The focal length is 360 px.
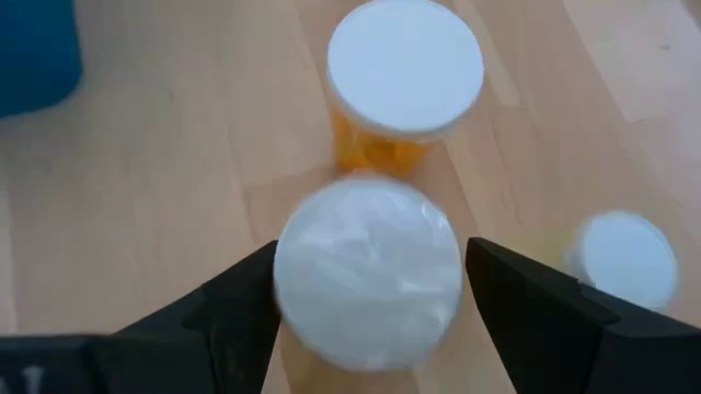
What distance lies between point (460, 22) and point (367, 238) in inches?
2.98

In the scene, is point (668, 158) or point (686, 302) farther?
point (668, 158)

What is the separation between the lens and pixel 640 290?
0.312 feet

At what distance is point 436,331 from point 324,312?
28 millimetres

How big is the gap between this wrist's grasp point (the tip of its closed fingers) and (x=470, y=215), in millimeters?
76

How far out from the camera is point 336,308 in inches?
3.44

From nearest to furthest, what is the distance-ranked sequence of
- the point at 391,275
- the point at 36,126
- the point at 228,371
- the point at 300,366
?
the point at 228,371
the point at 391,275
the point at 300,366
the point at 36,126

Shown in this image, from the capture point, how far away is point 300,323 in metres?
0.086

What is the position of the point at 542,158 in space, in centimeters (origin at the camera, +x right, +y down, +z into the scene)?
(9.9, -2.0, 17.9)

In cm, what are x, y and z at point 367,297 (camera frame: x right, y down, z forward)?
(0.5, 2.5, 8.8)

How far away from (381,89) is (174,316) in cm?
8.0

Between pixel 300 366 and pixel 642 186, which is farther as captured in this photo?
pixel 642 186

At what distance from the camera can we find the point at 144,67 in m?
0.180

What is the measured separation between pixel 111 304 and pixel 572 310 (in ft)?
0.551

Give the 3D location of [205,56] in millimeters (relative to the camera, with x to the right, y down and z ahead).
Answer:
(-76, -74, 184)

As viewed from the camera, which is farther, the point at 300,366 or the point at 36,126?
the point at 36,126

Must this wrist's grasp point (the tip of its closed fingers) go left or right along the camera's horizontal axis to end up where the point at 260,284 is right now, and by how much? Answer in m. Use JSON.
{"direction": "left", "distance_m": 0.031}

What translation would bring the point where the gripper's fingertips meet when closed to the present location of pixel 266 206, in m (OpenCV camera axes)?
(-0.049, -0.014, 0.055)

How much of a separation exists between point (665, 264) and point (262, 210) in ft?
0.477

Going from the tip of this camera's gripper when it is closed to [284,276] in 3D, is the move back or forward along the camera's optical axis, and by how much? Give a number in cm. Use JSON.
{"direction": "back", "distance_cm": 2.1}

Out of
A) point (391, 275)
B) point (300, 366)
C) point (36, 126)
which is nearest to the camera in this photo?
point (391, 275)

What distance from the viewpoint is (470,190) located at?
0.172 meters

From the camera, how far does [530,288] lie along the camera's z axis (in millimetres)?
76

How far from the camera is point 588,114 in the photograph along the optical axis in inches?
7.39

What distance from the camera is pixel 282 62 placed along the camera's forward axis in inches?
7.31

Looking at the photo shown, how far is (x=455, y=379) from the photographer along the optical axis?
0.486 ft
